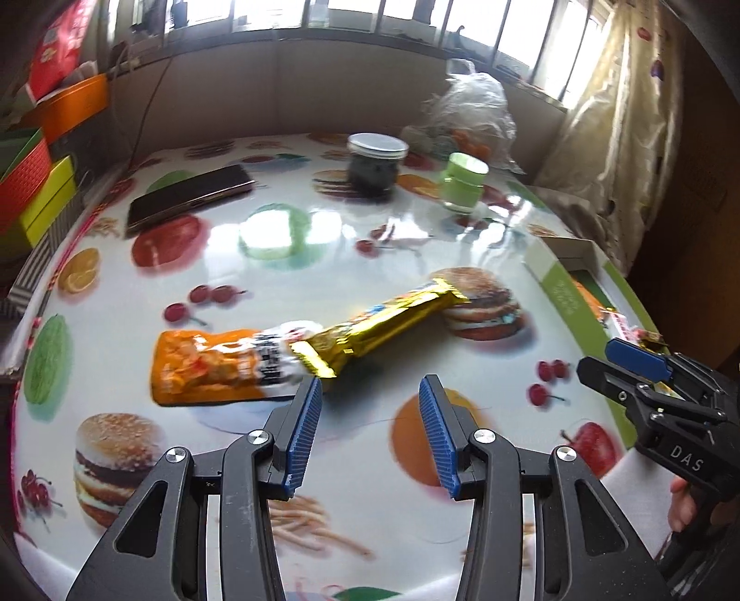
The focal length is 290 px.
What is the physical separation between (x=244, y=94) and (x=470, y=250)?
1.581ft

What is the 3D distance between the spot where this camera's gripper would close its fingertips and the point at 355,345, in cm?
4.4

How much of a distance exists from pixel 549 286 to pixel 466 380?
15.9 centimetres

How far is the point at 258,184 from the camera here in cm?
30.9

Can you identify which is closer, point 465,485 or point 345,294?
point 465,485

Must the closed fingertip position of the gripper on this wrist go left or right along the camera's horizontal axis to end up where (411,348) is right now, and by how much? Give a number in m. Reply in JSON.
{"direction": "right", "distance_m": 0.031}

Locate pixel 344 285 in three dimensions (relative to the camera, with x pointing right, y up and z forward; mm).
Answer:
(-19, 20, 224)

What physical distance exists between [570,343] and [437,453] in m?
0.22

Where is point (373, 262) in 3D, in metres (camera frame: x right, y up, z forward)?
(0.004, 0.042, 0.247)

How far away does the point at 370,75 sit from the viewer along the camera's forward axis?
0.41 m

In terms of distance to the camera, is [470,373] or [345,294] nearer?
[470,373]

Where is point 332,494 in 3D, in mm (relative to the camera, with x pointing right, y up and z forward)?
(-19, -100, 131)

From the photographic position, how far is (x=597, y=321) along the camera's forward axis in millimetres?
200

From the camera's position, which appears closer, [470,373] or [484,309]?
[470,373]

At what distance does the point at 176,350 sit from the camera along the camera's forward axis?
15.7cm

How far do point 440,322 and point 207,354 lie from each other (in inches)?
6.65

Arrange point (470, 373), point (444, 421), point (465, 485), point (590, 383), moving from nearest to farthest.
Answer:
point (465, 485), point (444, 421), point (590, 383), point (470, 373)

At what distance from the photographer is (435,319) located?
217 millimetres

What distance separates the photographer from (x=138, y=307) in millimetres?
176

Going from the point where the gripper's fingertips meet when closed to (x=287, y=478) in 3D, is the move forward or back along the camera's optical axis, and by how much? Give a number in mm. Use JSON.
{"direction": "back", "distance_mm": 64}

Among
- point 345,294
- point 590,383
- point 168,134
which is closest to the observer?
point 590,383

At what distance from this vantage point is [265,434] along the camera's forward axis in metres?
0.08

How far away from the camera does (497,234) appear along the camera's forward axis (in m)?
0.32

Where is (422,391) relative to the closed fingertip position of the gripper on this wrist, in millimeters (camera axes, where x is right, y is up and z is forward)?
(23, 0, -13)

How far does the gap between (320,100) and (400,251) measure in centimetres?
40.5

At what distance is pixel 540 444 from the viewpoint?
0.16 meters

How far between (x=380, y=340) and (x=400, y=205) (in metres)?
0.20
